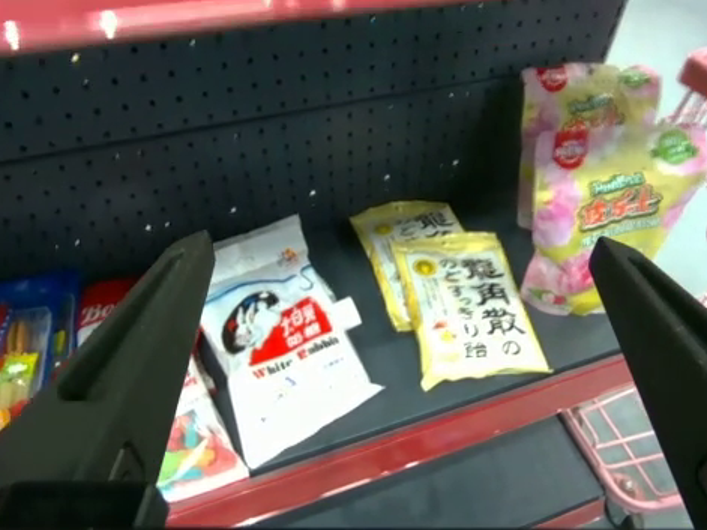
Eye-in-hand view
<question>How far into the scene is point (222, 231), counting from the camera?</question>
<answer>About 59.4 cm</answer>
<question>Estimate the real-world distance between point (222, 231) and point (529, 122).</question>
<answer>About 38.2 cm</answer>
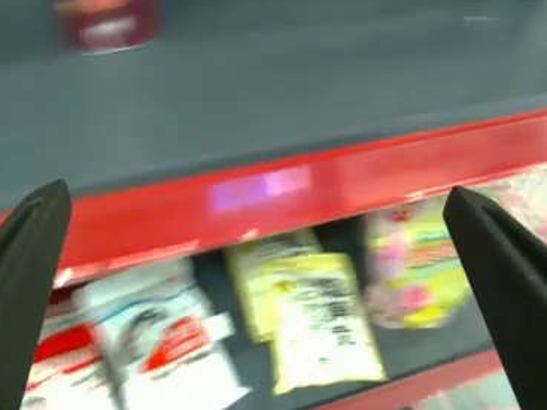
<question>How far into the scene is point (349, 209), counting from the camera?</question>
<answer>About 28.4 cm</answer>
<question>Estimate the real-world distance between point (391, 261) and point (444, 404).</question>
<answer>About 65.3 cm</answer>
